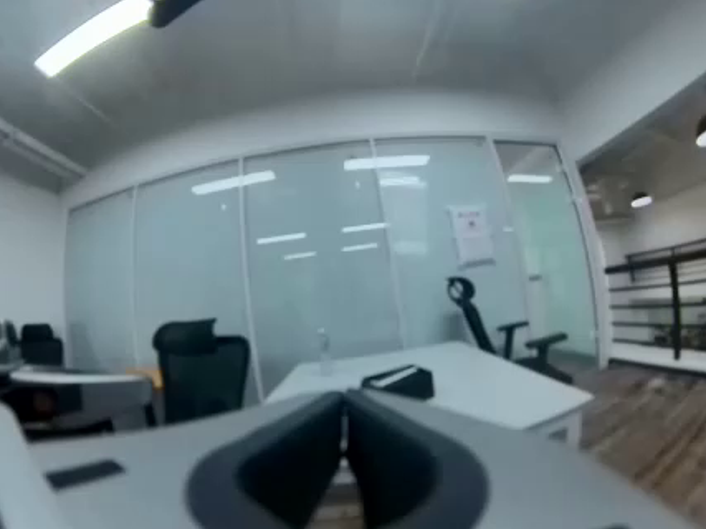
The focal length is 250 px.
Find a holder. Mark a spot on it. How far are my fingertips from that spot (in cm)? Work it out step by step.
Where the fingertips would meet: at (329, 387), depth ≈ 10.7 cm
Holder: at (400, 384), depth ≈ 71.7 cm
Forward = object depth − fingertip depth = 71.7 − 10.7 = 61.0 cm
Right of the fingertips ≈ 18.0 cm
Down from the fingertips ≈ 29.9 cm
Distance = √(forward² + right² + down²) = √(61.0² + 18.0² + 29.9²) = 70.3 cm
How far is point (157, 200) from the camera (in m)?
1.917
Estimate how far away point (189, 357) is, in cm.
103.9
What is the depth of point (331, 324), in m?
1.751
